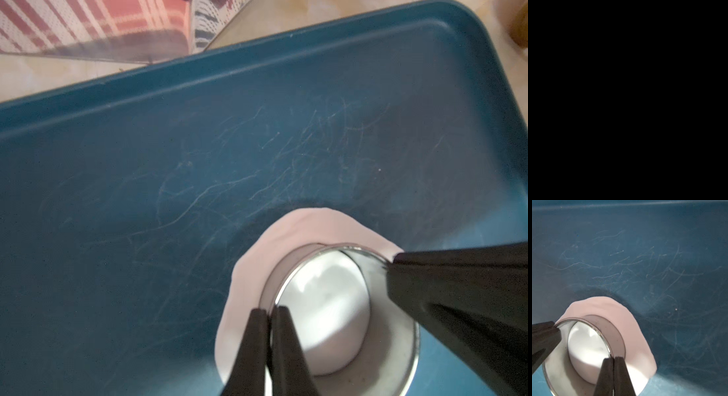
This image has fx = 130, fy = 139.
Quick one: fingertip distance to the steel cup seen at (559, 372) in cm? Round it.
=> 6 cm
